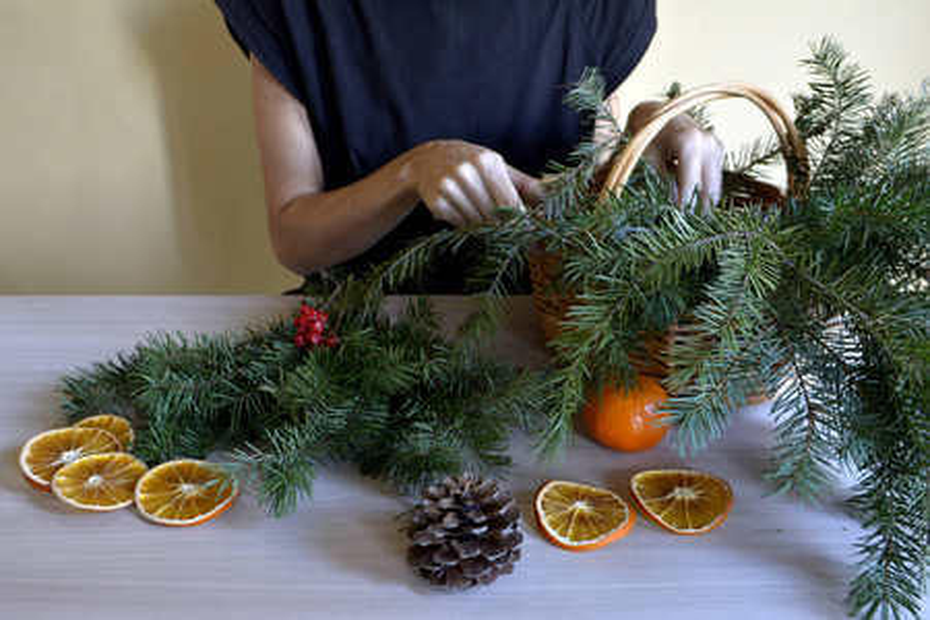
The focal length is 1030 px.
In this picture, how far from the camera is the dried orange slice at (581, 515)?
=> 68.2 cm, roughly.
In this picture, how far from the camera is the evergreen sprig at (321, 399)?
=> 70.1 cm, roughly.
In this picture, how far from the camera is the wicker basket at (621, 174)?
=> 75.4 cm, roughly.
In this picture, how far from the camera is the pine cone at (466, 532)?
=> 63.8 cm, roughly.
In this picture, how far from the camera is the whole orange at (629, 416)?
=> 72.9 cm, roughly.
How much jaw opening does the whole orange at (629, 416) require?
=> Something like 5.9 cm.
